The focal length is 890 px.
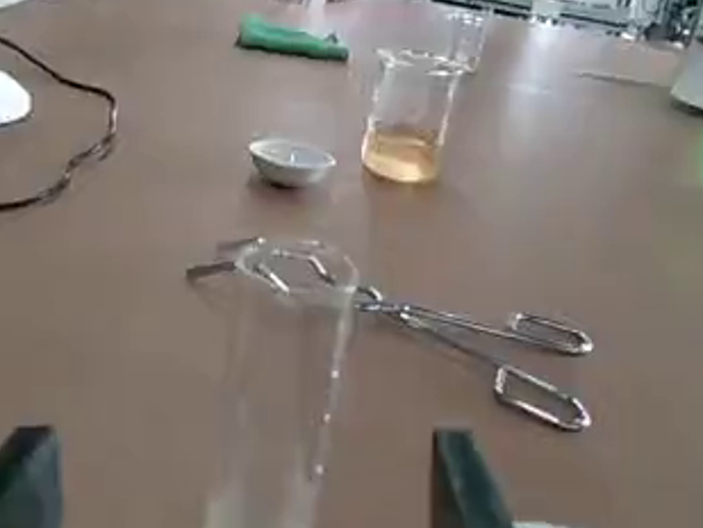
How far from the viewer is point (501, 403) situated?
455mm

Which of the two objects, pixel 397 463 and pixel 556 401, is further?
pixel 556 401

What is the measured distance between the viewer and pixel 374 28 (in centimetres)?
144.1

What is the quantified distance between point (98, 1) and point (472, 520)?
4.093 feet

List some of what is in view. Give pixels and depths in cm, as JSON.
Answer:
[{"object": "test tube", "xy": [267, 504], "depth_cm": 13.6}]

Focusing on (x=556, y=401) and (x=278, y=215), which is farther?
(x=278, y=215)

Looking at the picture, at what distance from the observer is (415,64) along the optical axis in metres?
0.77

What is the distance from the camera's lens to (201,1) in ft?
4.54

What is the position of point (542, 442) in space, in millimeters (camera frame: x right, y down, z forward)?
(89, 82, 431)

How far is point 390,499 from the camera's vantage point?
0.37 meters

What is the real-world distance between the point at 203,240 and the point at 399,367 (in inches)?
6.60

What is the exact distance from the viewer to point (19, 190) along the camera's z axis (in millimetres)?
578

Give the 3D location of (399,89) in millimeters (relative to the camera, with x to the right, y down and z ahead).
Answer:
(38, -143, 718)

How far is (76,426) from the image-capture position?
0.37 metres

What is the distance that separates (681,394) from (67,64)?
0.67 meters

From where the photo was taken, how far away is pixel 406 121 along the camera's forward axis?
72.5 cm

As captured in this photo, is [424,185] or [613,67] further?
[613,67]

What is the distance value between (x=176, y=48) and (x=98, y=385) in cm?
72.3
